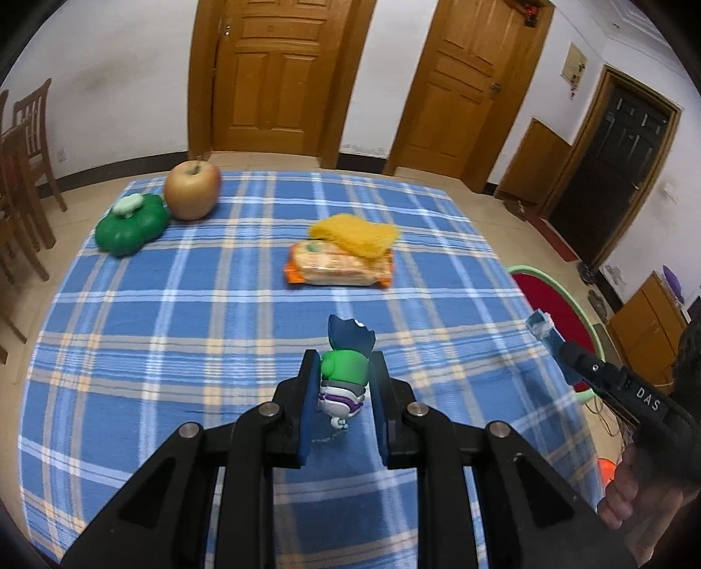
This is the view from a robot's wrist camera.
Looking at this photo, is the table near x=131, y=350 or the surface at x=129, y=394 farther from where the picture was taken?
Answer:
The table near x=131, y=350
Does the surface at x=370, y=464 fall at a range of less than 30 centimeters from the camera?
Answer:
Yes
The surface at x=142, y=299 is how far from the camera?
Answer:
18.3 centimeters
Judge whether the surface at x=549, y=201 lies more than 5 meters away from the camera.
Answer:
No
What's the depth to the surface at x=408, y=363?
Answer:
20.1 centimeters
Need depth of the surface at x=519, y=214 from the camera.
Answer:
200.0 centimeters
